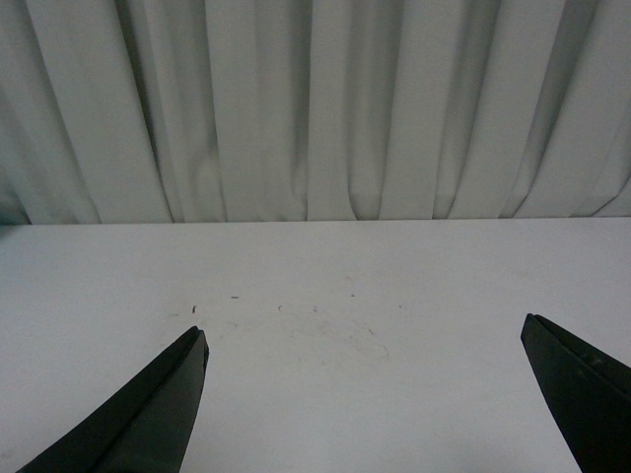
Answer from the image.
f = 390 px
<question>Would point column 78, row 324 be more than 10 in from the camera in this shot?</question>
<answer>yep</answer>
<question>Not the pixel distance, the real one: how far is point column 67, row 225 from point column 281, row 101?</question>
<answer>I'd say 17.6 in.</answer>
<question>Need to know the nearer one: point column 67, row 225 or point column 281, row 101.</question>
<answer>It looks like point column 281, row 101 is nearer.</answer>
<question>depth from camera for point column 434, row 140</question>
<answer>It's roughly 22.6 in from the lens.</answer>
<question>Point column 114, row 66 is how far from the camera?</question>
<answer>About 20.1 in from the camera.</answer>
